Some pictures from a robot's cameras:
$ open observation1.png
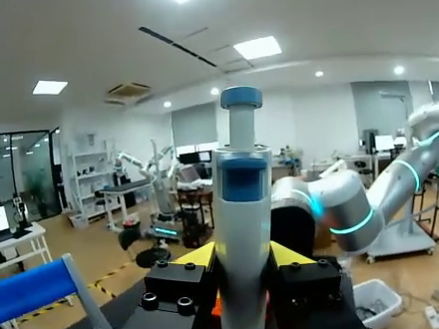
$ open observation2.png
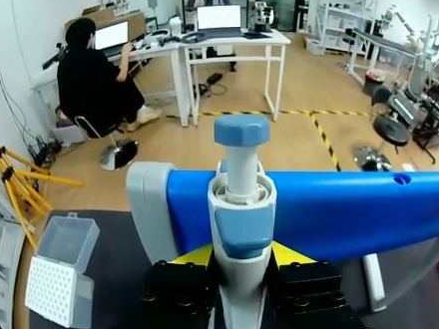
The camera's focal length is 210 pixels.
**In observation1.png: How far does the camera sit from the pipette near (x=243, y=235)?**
The pipette near (x=243, y=235) sits about 0.09 m away.

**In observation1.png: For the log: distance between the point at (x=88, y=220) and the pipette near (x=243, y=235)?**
Estimated: 4.91 m.

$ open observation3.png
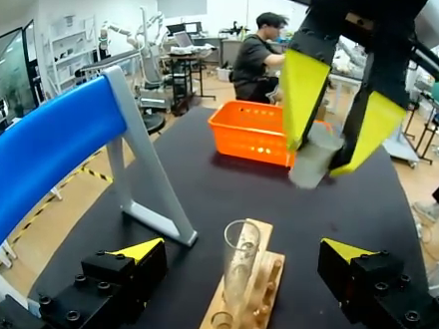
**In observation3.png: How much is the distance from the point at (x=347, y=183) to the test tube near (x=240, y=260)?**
Close to 0.41 m.

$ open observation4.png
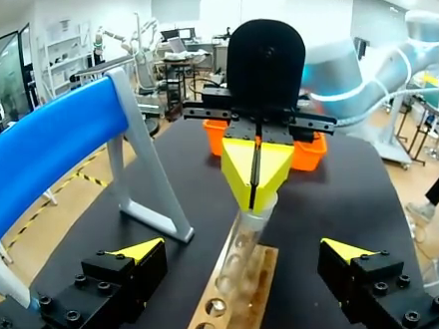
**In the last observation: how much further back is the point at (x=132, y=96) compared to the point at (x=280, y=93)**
by 0.06 m

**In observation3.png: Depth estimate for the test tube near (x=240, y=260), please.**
0.12 m.

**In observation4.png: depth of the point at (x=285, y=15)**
It's roughly 3.87 m from the lens.

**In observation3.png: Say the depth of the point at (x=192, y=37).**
It's about 4.68 m away.

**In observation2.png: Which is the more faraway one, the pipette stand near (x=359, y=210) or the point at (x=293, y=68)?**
The point at (x=293, y=68), it's more distant.

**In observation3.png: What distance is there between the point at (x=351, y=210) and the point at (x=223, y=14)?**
That's roughly 5.56 m.

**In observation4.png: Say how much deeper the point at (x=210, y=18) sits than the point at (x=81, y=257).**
Looks like 4.20 m.

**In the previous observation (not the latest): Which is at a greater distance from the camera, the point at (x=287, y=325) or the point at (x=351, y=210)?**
The point at (x=351, y=210) is farther.

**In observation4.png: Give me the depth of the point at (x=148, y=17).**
Depth: 4.84 m.

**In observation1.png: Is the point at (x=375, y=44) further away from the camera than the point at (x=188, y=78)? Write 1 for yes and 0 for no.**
0

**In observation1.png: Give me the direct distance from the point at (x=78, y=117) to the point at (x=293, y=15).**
4.65 m or so.

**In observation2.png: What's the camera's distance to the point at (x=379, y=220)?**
That's 0.10 m.

